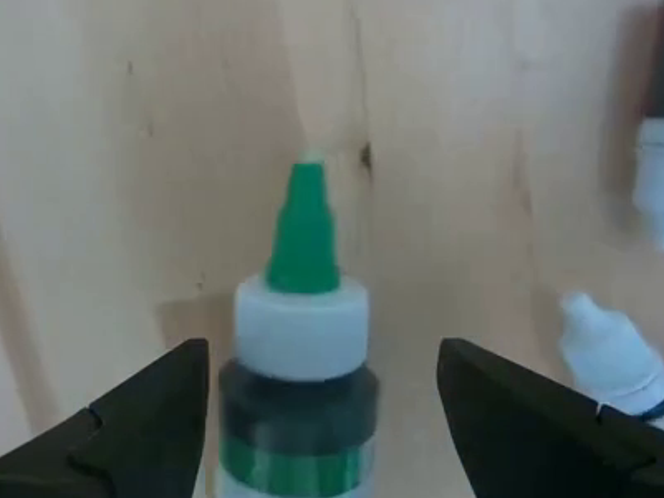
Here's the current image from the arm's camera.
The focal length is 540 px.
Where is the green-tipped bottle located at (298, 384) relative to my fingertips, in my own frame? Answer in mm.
Left: 6 millimeters, down: 2 millimeters and back: 7 millimeters
